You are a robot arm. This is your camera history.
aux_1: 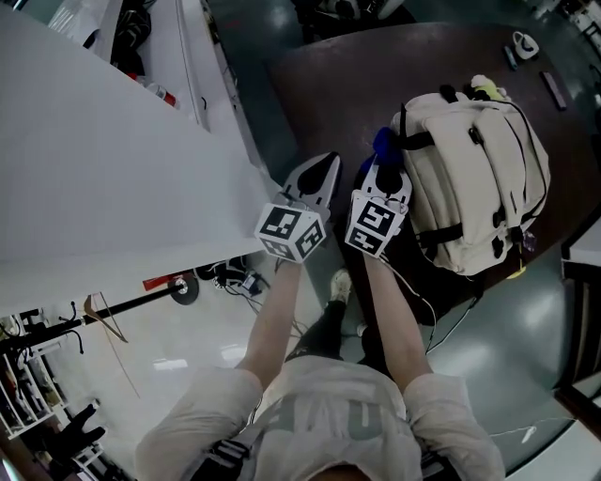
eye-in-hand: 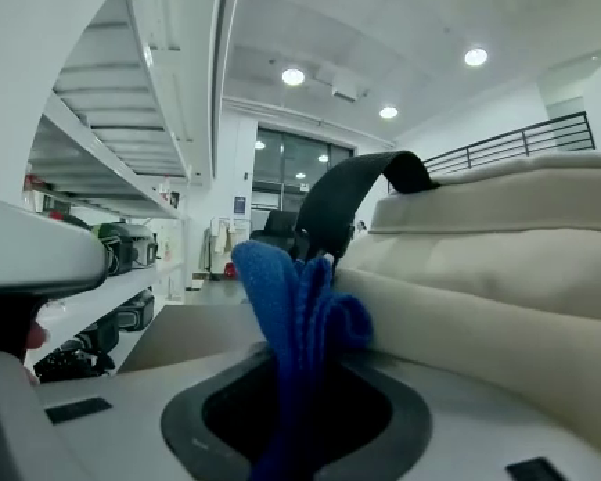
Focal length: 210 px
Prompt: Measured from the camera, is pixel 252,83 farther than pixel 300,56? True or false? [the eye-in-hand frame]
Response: true

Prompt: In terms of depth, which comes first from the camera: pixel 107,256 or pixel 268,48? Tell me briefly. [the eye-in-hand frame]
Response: Closer: pixel 107,256

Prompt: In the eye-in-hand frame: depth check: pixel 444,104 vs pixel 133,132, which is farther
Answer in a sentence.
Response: Pixel 444,104 is farther.

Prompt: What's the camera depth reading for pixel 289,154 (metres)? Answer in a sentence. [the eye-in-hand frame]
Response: The depth is 6.24 meters.

